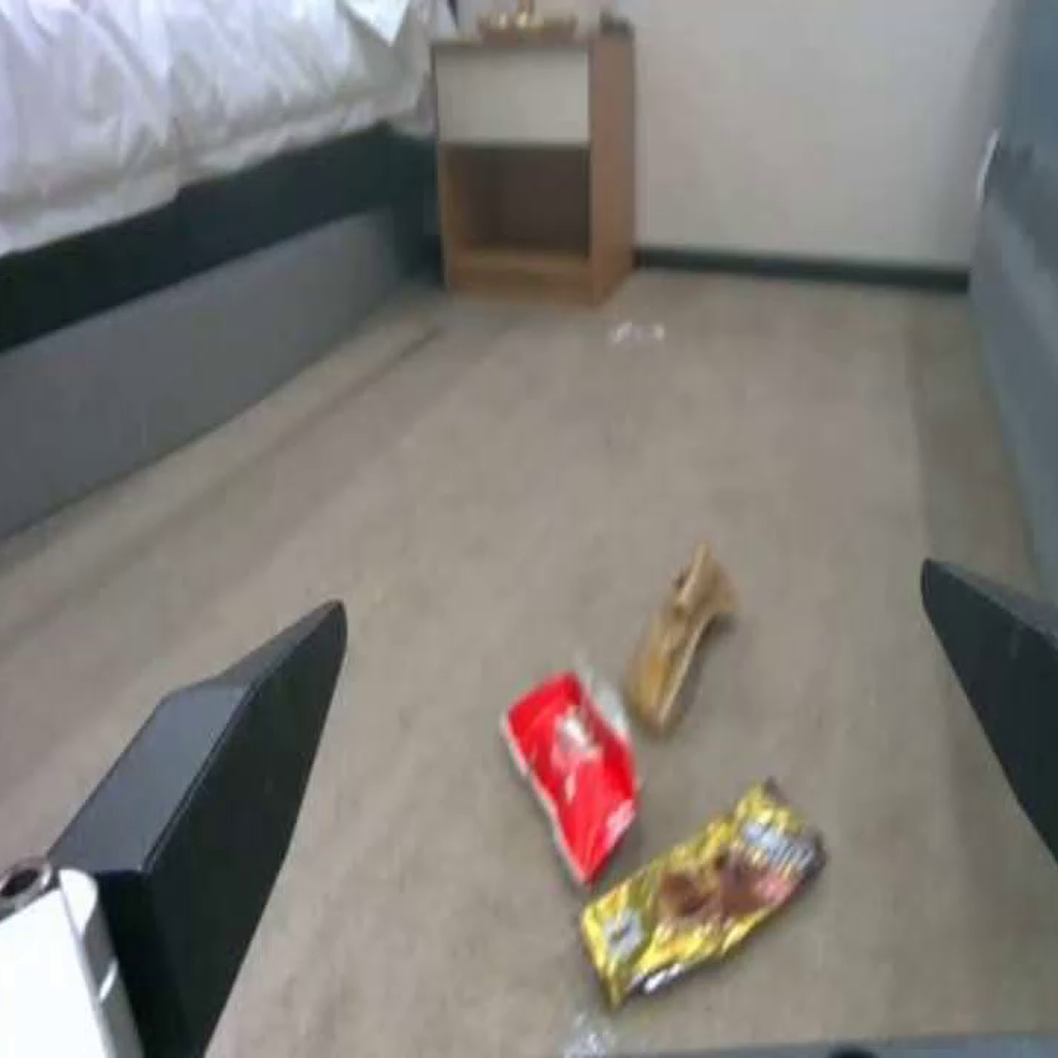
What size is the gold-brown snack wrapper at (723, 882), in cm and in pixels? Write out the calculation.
True size ≈ 19.4 cm
Opposite edges: (597, 972), (805, 824)
Size in pixels = √((805 - 597)² + (972 - 824)²) = 255 px
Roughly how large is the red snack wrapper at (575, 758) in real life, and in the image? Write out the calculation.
True size ≈ 14.9 cm
Opposite edges: (539, 686), (618, 842)
Size in pixels = √((618 - 539)² + (842 - 686)²) = 175 px
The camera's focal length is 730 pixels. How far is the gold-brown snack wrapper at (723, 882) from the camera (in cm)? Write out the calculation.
Depth = focal length · true size / size in pixels = 730 · 19.4 / 255 = 55.5 cm
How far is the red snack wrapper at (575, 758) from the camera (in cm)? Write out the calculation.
Depth = focal length · true size / size in pixels = 730 · 14.9 / 175 = 62.2 cm
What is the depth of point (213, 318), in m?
1.204
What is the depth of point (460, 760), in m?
0.654
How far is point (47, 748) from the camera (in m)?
0.674
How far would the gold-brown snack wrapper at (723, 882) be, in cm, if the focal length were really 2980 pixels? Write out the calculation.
Depth = focal length · true size / size in pixels = 2980 · 19.4 / 255 = 226.7 cm
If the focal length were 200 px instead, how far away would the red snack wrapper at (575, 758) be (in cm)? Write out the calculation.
Depth = focal length · true size / size in pixels = 200 · 14.9 / 175 = 17.0 cm
